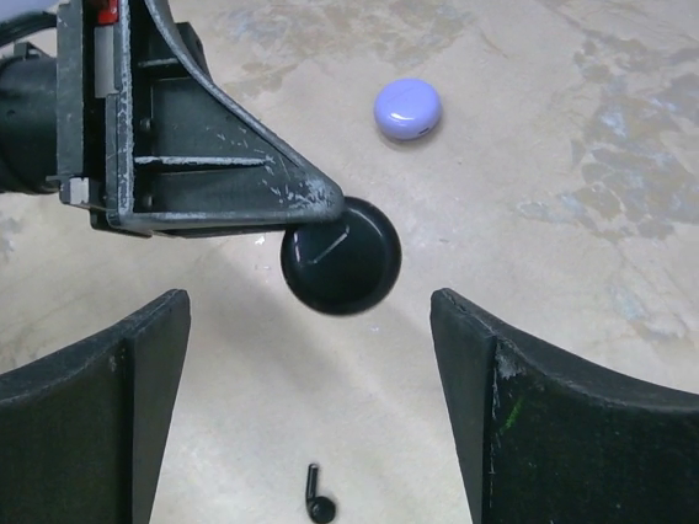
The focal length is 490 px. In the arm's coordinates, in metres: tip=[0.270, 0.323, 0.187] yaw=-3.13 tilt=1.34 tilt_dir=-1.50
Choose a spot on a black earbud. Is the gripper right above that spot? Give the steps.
Black earbud: at (320, 506)
Going straight down, the gripper lands at: (374, 389)
Gap right in the image ≈ -0.034 m
Gap up in the image ≈ -0.066 m
Image right, in the arm's axes = (cos(yaw), sin(yaw)) = (cos(-3.13), sin(-3.13)) = (-1.000, -0.012)
Image up, in the arm's axes = (-sin(yaw), cos(yaw)) = (0.012, -1.000)
Move = gap right × image right + gap up × image up = -0.034 × (-1.000, -0.012) + (-0.066) × (0.012, -1.000) = (0.033, 0.066) m
New position = tip + move = (0.270, 0.323) + (0.033, 0.066) = (0.303, 0.389) m
Distance to move = √(0.033² + 0.066²) = 0.074 m
Lined up (within 0.02 m)? 0.074 ≥ 0.02, so no
